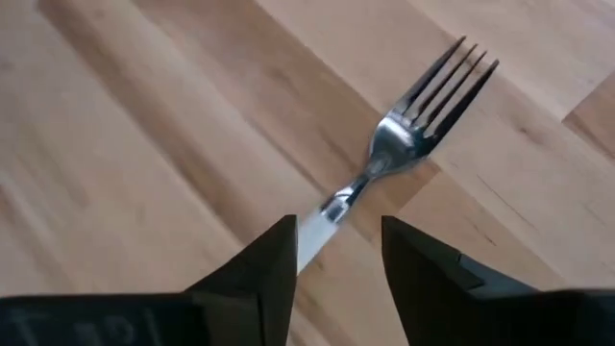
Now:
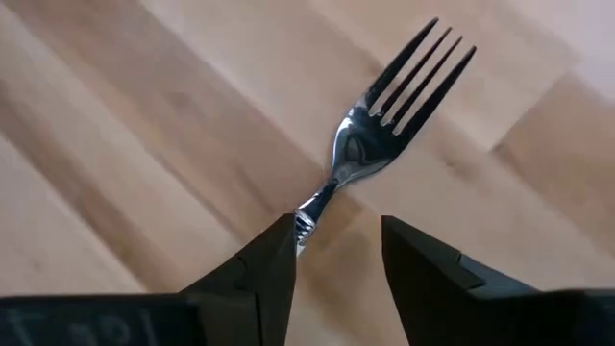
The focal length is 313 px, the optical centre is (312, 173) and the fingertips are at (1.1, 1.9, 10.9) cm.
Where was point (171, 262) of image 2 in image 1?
[257, 213]
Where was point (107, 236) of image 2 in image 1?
[202, 190]
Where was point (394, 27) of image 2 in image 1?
[471, 10]
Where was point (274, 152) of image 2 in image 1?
[353, 115]
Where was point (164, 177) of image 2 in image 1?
[256, 138]
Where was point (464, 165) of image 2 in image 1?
[537, 132]
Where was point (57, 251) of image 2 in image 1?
[159, 202]
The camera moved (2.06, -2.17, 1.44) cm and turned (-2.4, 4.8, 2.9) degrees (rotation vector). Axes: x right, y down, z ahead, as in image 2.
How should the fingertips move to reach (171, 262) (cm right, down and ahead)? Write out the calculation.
Match in image 1: (257, 213)
Lens distortion: small
Corrected for the turn = (257, 213) rotated by (2.4, -4.8, -2.9) degrees = (232, 204)
Parallax in x = 232 - 171 = 61 px
Pixels from centre = 232 - 312 = -80 px
Depth = (focal length * move right - pixels from centre * move ahead) / parallax = (313 * 2.06 - (-80) * 1.44) / 61 = (644.78 - (-115.2)) / 61 = 759.98 / 61 = 12.5 cm
Right of the camera = (x - centre x) * depth / focal length = (171 - 312) * 12.5 / 313 = -5.6 cm
Down from the camera = (y - centre y) * depth / focal length = (262 - 173) * 12.5 / 313 = 3.6 cm
Offset = (right, down, depth) - fingertips = (-5.6, 3.6, 12.5) - (1.1, 1.9, 10.9) = (-6.7, 1.7, 1.6) cm
Would the fingertips close on that exact spot? no
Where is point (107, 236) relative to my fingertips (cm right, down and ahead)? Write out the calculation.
Match in image 1: (202, 190)
Lens distortion: small
Corrected for the turn = (202, 190) rotated by (2.4, -4.8, -2.9) degrees = (173, 184)
Parallax in x = 173 - 107 = 66 px
Pixels from centre = 173 - 312 = -139 px
Depth = (focal length * move right - pixels from centre * move ahead) / parallax = (313 * 2.06 - (-139) * 1.44) / 66 = (644.78 - (-200.16)) / 66 = 844.94 / 66 = 12.8 cm
Right of the camera = (x - centre x) * depth / focal length = (107 - 312) * 12.8 / 313 = -8.4 cm
Down from the camera = (y - centre y) * depth / focal length = (236 - 173) * 12.8 / 313 = 2.6 cm
Offset = (right, down, depth) - fingertips = (-8.4, 2.6, 12.8) - (1.1, 1.9, 10.9) = (-9.5, 0.7, 1.9) cm
Would the fingertips close on that exact spot? no
